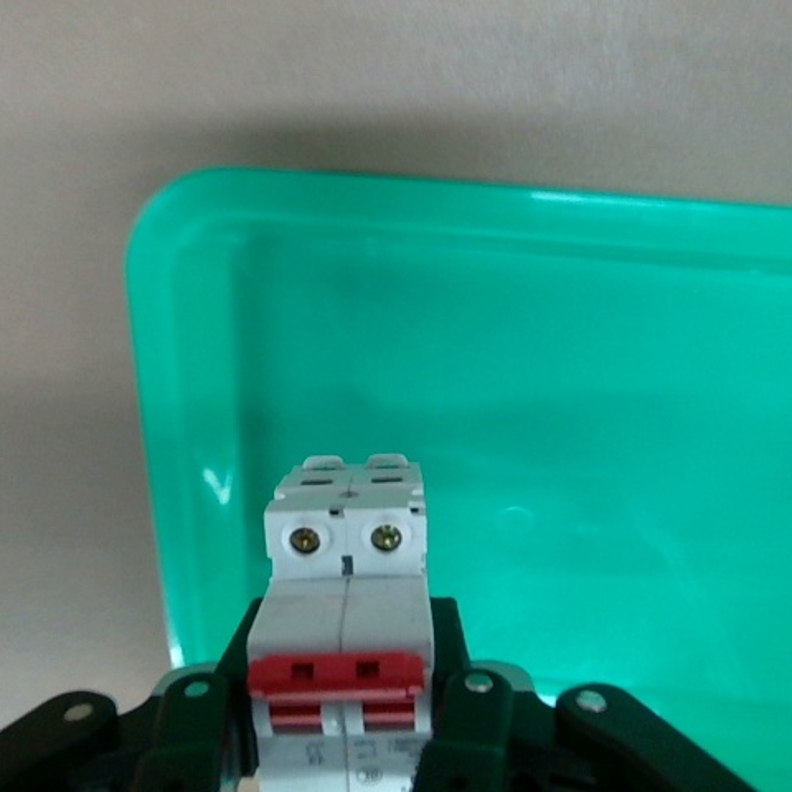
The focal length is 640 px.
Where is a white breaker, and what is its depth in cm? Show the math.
Pixel: (342, 642)
Edges: (254, 622), (431, 622)
Apparent size = 431 − 254 = 177 px
Physical size ≈ 3.6 cm
Depth = focal length × physical size ÷ apparent size = 640 × 3.6 ÷ 177 = 13.0 cm
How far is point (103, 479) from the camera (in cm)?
26.5
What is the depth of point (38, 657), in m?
0.314
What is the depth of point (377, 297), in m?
0.222
